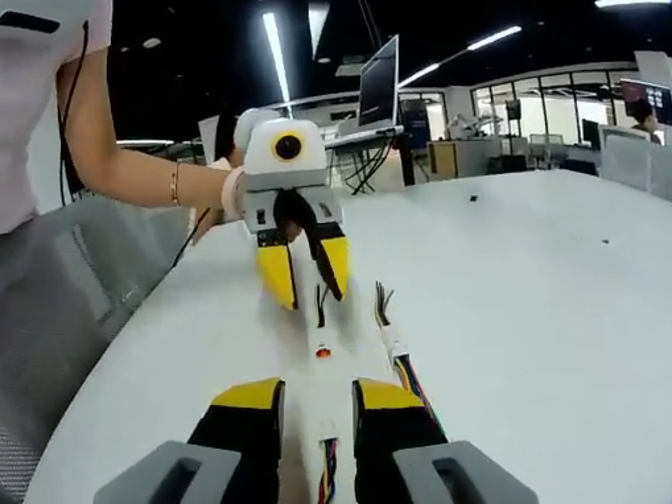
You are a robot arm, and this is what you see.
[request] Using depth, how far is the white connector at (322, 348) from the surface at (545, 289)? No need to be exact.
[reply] The actual distance between the white connector at (322, 348) and the surface at (545, 289) is close to 8 inches.
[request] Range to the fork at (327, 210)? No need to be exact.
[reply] I can't spot any fork.
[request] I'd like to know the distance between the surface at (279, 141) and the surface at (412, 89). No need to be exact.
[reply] The 3D distance between the surface at (279, 141) and the surface at (412, 89) comes to 247 inches.
